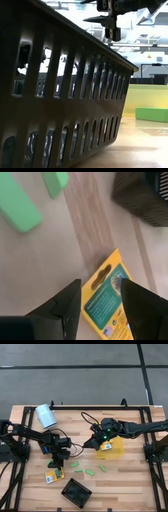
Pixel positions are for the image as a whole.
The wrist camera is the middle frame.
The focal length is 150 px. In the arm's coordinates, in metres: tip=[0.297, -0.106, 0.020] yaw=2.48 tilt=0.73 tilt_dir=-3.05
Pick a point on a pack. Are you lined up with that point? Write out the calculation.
Pack: at (103, 310)
Going straight down, the gripper lands at: (78, 282)
Gap right in the picture ≈ 0.022 m
Gap up in the picture ≈ -0.027 m
Picture right, in the arm's axes = (cos(yaw), sin(yaw)) = (cos(2.48), sin(2.48)) = (-0.789, 0.614)
Picture up, in the arm's axes = (-sin(yaw), cos(yaw)) = (-0.614, -0.789)
Move = gap right × picture right + gap up × picture up = 0.022 × (-0.789, 0.614) + (-0.027) × (-0.614, -0.789) = (-0.001, 0.035) m
Target = tip + move = (0.297, -0.106) + (-0.001, 0.035) = (0.296, -0.071) m
Length of the move = √((-0.001)² + 0.035²) = 0.035 m
Lined up (within 0.02 m)? 0.035 ≥ 0.02, so no
